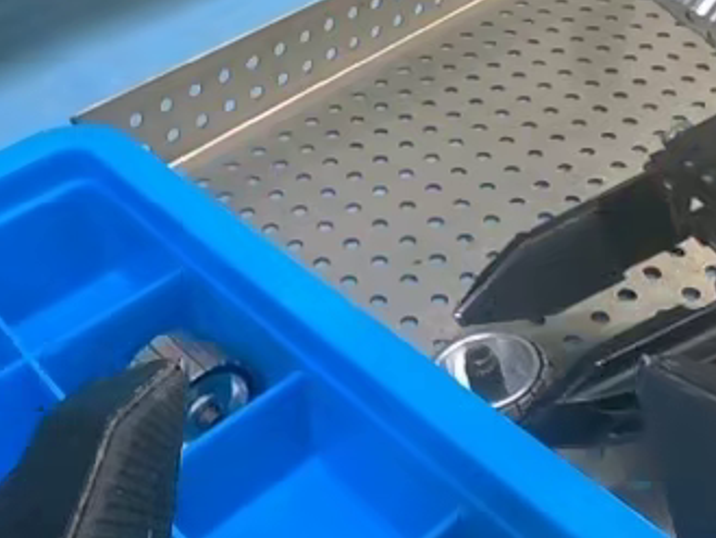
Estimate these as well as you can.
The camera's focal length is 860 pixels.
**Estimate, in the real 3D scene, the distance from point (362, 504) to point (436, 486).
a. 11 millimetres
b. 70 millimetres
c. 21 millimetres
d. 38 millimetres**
d

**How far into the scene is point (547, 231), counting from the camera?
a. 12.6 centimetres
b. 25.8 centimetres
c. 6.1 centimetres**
b

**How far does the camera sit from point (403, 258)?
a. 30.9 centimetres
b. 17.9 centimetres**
a

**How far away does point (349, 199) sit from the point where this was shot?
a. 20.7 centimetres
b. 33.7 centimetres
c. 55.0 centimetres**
b

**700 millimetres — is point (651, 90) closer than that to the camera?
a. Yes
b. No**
a

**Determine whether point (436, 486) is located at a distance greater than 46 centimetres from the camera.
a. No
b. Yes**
a

